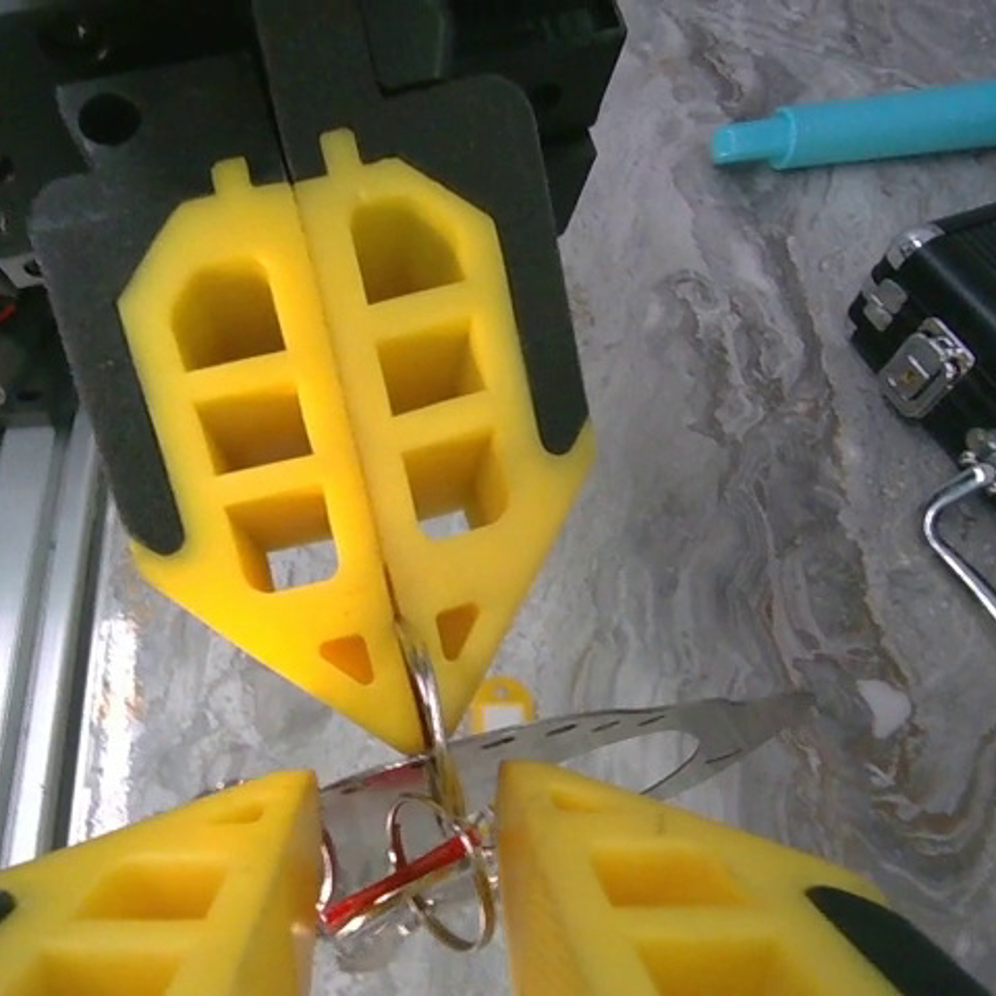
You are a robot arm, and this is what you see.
**Would a person facing the camera need to reach to their left to get the metal handle?**
Yes

**Poking the metal handle so it moves toward the image's vertical centre line: right or left side?**
Right

**If this picture were projected onto a translucent screen, which side would the metal latch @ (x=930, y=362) be on for someone watching from behind it: right or left?**
Left

